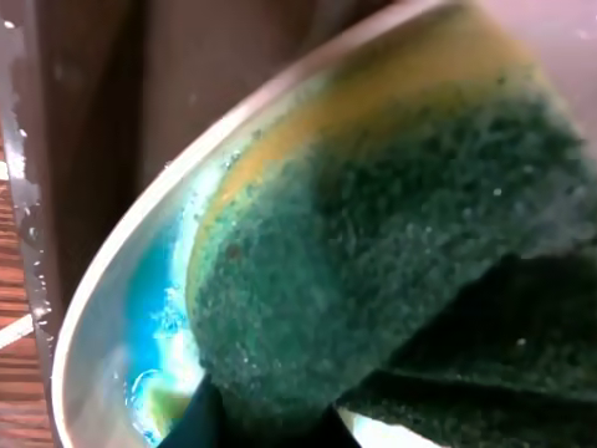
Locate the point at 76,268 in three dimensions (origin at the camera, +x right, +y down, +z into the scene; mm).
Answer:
(-47, 9, 81)

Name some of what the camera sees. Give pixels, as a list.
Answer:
- sponge (398, 249)

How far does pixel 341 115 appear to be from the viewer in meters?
0.072

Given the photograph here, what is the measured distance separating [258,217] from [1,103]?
0.045 m

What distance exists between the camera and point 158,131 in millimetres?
72

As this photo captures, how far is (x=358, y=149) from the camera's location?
0.073 meters

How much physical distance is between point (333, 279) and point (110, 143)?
48 mm

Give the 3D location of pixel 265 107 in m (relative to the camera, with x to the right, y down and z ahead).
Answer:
(-0.006, -0.020, 0.070)

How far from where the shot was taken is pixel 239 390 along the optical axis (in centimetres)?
7.5

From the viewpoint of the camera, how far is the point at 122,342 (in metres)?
0.089

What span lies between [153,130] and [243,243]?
27 millimetres

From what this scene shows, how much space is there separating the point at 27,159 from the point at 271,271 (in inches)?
1.87

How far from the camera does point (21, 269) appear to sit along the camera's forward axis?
77 millimetres

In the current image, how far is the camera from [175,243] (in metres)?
0.079

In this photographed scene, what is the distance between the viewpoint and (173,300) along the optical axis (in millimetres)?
85

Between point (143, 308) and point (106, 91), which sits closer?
point (106, 91)
